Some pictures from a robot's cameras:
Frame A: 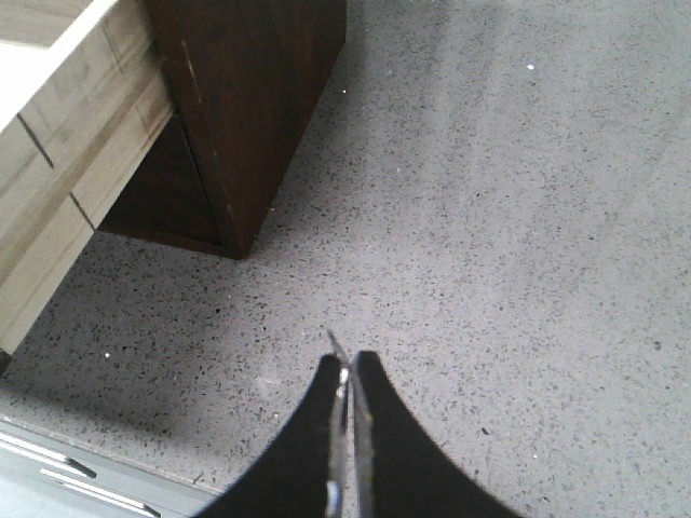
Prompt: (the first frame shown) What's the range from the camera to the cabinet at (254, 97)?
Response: ~28.7 centimeters

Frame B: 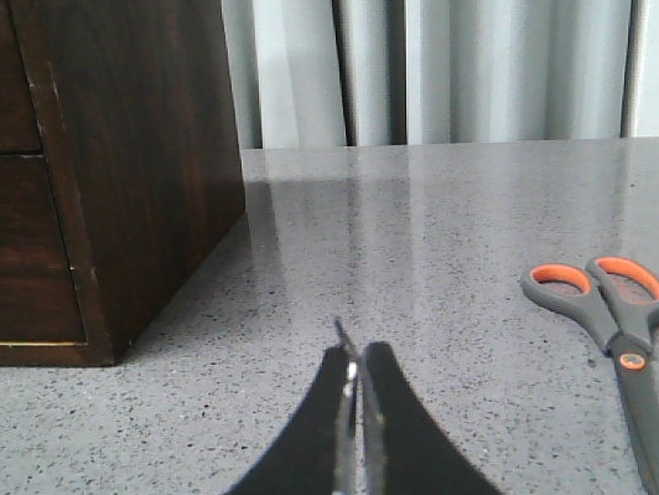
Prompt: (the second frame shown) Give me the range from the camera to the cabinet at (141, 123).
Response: ~34.7 centimeters

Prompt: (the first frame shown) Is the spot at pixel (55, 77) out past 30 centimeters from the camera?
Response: no

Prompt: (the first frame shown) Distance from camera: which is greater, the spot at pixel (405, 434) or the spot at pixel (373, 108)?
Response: the spot at pixel (373, 108)

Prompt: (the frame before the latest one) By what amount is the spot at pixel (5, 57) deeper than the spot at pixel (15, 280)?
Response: ~8.3 centimeters

